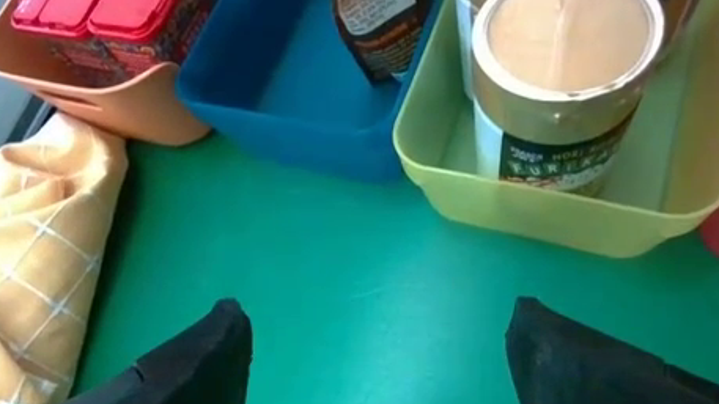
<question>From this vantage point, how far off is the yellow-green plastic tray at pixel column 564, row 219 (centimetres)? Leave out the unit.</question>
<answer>22.0</answer>
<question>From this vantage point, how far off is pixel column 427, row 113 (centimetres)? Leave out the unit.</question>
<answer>25.6</answer>
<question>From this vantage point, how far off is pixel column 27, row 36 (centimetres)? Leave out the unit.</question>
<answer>32.0</answer>
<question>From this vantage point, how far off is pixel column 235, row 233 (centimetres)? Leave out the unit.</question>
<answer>30.2</answer>
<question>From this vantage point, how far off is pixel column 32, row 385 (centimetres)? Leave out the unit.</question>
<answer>24.8</answer>
